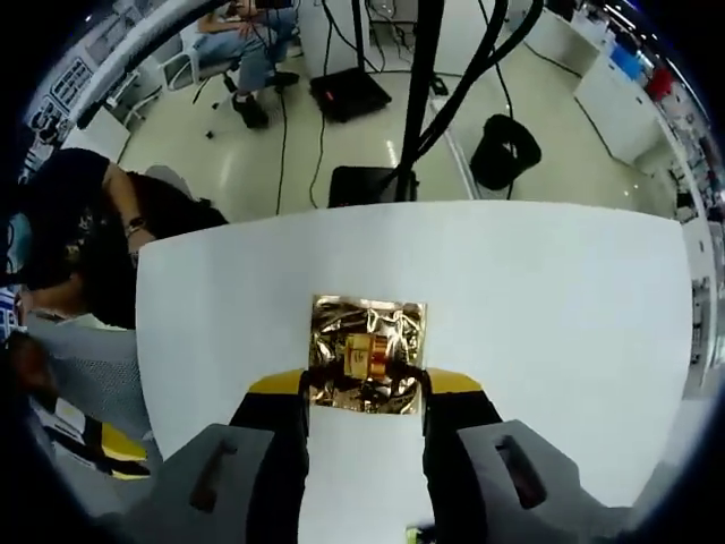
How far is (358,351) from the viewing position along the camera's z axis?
133 millimetres

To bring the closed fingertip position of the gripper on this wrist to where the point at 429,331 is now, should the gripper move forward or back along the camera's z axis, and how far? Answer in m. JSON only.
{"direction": "forward", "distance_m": 0.040}

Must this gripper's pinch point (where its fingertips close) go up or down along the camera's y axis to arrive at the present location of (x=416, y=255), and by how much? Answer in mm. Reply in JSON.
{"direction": "up", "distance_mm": 65}

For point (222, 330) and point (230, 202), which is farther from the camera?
point (230, 202)

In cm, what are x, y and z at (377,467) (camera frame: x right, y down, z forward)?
(1.1, 16.3, 14.6)

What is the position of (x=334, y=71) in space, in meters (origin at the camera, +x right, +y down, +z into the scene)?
(-0.185, -1.219, 1.113)

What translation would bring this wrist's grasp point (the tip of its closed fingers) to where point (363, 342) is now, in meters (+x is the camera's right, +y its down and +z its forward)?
(-0.012, -0.012, 0.007)

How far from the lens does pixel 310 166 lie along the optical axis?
1.068 m

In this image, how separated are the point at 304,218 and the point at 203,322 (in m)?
0.130

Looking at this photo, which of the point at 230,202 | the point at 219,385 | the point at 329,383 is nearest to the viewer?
the point at 329,383

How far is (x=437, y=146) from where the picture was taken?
1.098 m

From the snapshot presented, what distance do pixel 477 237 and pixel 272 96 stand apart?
1626 millimetres

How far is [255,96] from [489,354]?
5.411ft

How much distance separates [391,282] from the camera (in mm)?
176

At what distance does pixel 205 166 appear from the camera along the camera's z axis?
1.098m

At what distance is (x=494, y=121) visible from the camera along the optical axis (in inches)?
31.50

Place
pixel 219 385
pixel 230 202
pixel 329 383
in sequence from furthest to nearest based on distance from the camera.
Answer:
1. pixel 230 202
2. pixel 219 385
3. pixel 329 383

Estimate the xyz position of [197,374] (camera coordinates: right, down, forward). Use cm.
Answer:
(-15.3, 9.8, 16.4)

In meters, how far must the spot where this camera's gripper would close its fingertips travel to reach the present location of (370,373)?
0.009

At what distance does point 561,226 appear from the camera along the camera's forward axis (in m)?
0.180

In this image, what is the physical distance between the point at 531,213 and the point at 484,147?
3.214 ft

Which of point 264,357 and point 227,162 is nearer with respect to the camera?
point 264,357

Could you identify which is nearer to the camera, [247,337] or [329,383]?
[329,383]

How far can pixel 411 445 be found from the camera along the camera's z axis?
0.149m

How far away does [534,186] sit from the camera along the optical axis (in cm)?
104.0

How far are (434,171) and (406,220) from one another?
1031mm

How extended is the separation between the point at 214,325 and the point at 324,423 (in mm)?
122
